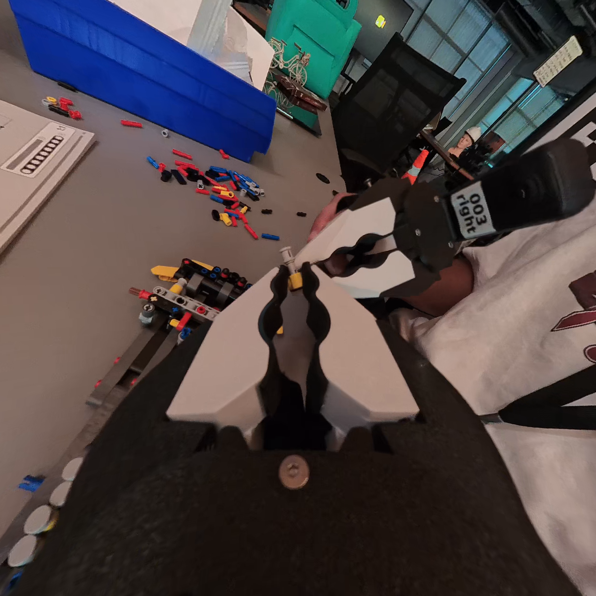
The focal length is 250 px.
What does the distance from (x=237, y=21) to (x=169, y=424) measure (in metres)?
0.490

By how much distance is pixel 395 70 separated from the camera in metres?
1.064

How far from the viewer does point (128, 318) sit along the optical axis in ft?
0.608

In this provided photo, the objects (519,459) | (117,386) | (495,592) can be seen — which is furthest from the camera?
(519,459)

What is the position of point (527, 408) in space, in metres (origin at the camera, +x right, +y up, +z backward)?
(0.185, -0.089, -0.202)

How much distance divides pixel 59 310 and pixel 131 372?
0.216ft

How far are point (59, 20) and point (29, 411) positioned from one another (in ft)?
1.274

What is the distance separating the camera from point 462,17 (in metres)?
4.907

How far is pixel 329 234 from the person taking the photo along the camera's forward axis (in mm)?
163

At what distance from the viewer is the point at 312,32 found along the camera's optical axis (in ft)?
3.080

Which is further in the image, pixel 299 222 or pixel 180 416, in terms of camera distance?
pixel 299 222

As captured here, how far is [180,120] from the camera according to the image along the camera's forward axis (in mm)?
353

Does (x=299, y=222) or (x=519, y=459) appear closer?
(x=519, y=459)

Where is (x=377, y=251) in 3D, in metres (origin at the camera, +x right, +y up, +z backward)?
(0.067, 0.040, -0.212)

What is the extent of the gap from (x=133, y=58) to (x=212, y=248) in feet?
0.821

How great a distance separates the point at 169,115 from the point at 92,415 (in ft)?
1.255

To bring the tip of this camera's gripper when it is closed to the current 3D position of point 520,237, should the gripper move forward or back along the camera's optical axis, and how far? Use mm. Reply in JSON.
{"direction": "forward", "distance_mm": 171}

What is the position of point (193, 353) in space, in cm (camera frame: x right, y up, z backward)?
(-3.4, -1.8, -8.2)

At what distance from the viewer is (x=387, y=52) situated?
1093 millimetres

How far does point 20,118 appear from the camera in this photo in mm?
242

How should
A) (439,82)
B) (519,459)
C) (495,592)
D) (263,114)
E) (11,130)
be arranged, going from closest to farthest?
(495,592), (519,459), (11,130), (263,114), (439,82)

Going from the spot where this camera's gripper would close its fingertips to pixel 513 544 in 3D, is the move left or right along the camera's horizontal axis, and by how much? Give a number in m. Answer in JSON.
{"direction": "right", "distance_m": 0.038}

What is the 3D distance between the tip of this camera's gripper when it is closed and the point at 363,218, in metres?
0.065

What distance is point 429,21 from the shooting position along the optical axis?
16.293 feet

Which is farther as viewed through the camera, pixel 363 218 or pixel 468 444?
pixel 363 218

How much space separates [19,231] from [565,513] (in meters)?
0.431

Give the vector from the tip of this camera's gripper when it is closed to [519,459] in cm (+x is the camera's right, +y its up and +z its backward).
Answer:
(17.5, -14.2, -4.5)
